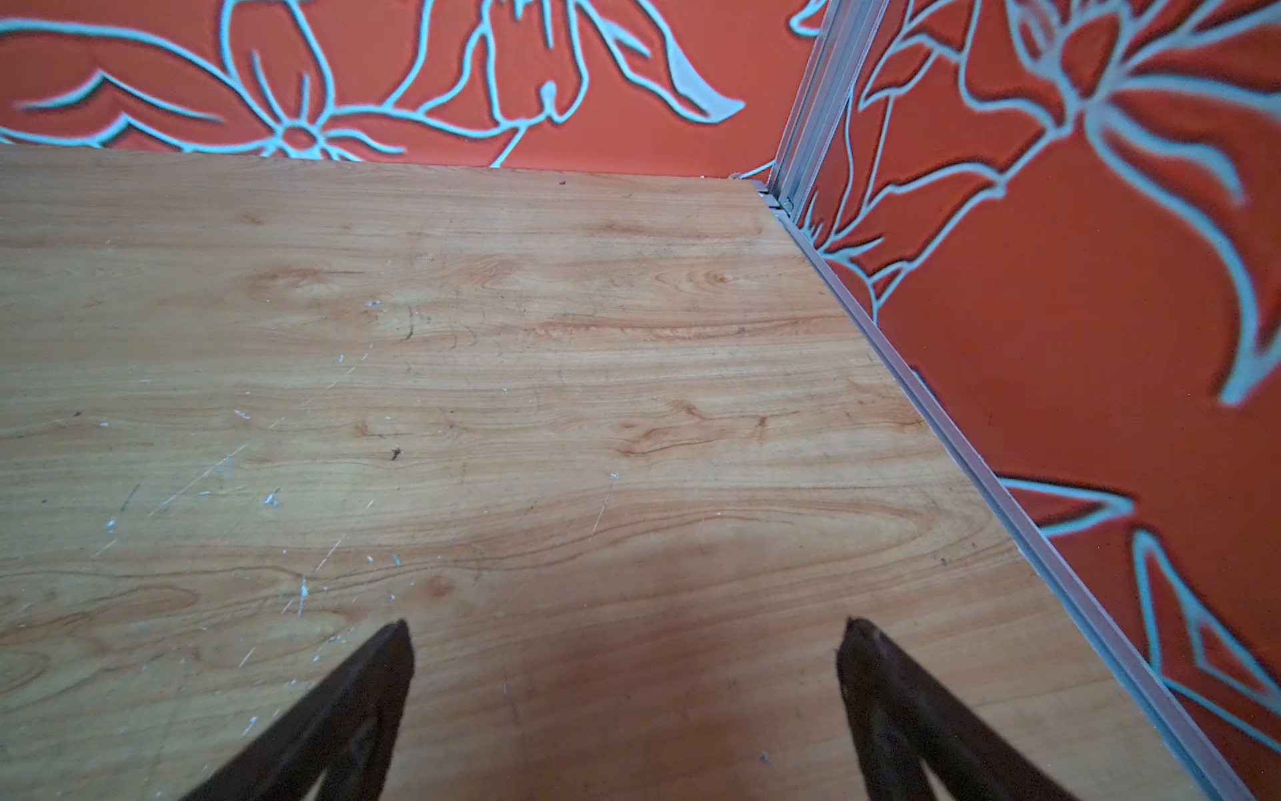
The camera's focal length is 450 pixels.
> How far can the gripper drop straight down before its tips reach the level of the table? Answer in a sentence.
The drop is 7.8 cm.
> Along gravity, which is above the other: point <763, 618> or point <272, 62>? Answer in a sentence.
Point <272, 62> is higher.
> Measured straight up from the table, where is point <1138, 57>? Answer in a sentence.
Its height is 15.3 cm.
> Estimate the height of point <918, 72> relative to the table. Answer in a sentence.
It's 11.0 cm up.
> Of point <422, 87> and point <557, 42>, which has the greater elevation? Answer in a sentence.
It's point <557, 42>.
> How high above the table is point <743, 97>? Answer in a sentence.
Its height is 5.6 cm.
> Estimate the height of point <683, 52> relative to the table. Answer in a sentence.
It's 8.4 cm up.
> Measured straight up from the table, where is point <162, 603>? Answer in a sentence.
Its height is 0.0 cm.
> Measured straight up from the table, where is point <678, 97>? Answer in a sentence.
It's 5.1 cm up.
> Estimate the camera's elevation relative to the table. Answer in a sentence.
The camera is at 18.1 cm.
